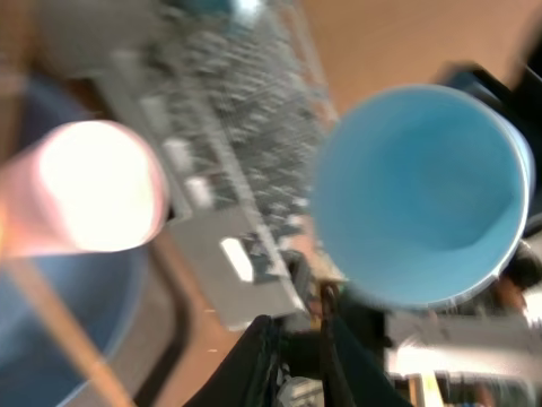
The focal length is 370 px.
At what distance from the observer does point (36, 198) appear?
0.626 feet

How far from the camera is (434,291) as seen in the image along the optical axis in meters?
0.155

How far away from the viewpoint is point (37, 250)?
0.230 metres

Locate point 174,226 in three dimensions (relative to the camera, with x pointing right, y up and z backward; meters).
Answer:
(-0.096, -0.023, -0.377)

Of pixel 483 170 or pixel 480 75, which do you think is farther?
pixel 480 75

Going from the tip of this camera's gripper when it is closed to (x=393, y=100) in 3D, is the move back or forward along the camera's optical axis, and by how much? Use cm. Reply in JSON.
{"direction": "forward", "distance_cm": 4.5}

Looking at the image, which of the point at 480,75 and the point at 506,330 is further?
the point at 506,330

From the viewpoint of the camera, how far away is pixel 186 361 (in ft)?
1.208

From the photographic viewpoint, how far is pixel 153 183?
0.821 ft

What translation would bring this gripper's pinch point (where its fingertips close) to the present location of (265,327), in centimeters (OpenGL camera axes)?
(-0.6, 0.9, 2.2)

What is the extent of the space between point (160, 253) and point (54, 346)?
0.424ft

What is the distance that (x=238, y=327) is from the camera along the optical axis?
436 millimetres

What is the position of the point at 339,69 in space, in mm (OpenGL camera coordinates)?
(155, 302, -820)

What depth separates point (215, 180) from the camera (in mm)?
348

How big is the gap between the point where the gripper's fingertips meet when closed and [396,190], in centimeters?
10.2

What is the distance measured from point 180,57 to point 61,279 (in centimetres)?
18.8

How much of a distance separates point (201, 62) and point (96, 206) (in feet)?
1.112

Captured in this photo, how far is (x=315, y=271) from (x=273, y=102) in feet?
1.059

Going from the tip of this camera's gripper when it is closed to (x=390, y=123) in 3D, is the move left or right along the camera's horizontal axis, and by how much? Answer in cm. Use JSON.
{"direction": "right", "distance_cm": 4.5}

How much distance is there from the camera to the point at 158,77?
30.9 cm

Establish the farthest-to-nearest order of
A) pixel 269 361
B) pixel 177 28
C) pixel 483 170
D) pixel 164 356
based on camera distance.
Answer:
pixel 177 28 → pixel 164 356 → pixel 483 170 → pixel 269 361

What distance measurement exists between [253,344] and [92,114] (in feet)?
1.051

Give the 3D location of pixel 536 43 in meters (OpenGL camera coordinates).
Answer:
(0.128, 0.077, -0.167)

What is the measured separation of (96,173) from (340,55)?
2.342ft

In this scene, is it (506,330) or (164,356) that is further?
(506,330)

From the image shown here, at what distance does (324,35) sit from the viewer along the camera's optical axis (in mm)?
791

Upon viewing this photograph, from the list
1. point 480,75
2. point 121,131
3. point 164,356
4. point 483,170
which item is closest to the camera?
point 483,170
